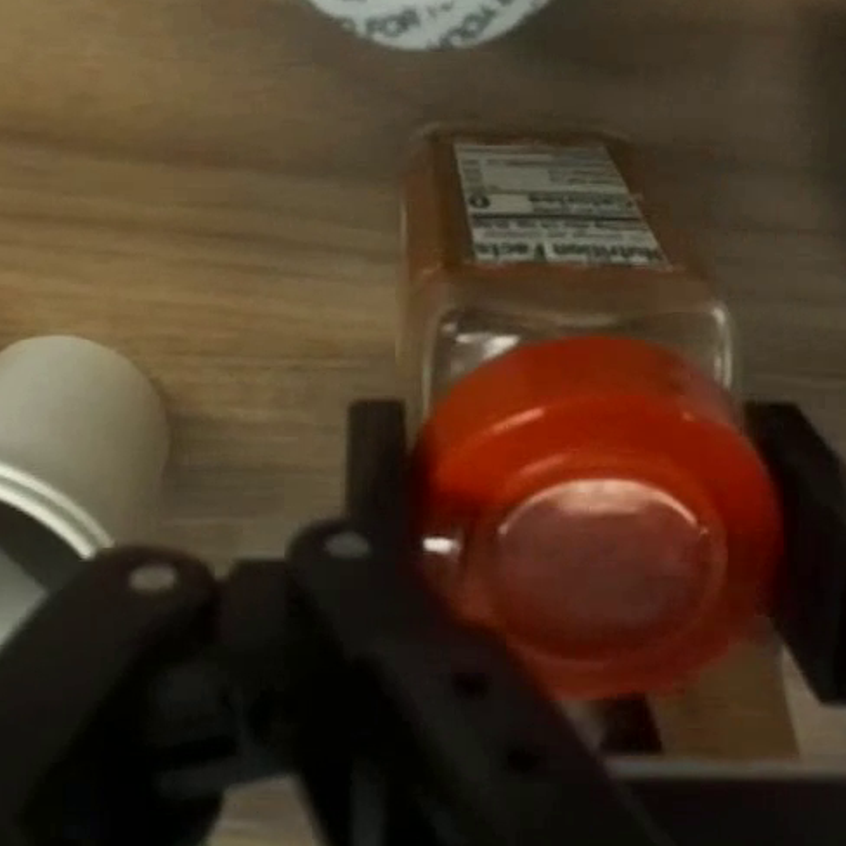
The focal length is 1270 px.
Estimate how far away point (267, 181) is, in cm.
25.2
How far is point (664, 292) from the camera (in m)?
0.164
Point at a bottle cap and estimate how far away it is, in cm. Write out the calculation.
Pixel: (597, 500)
Opposite edges: (509, 354), (680, 679)
Apparent size = sqrt((680 - 509)^2 + (679 - 354)^2) = 367 px
Actual size: about 4.2 cm
Depth = focal length * actual size / apparent size = 1270 * 4.2 / 367 = 14.5 cm
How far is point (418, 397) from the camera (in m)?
0.165
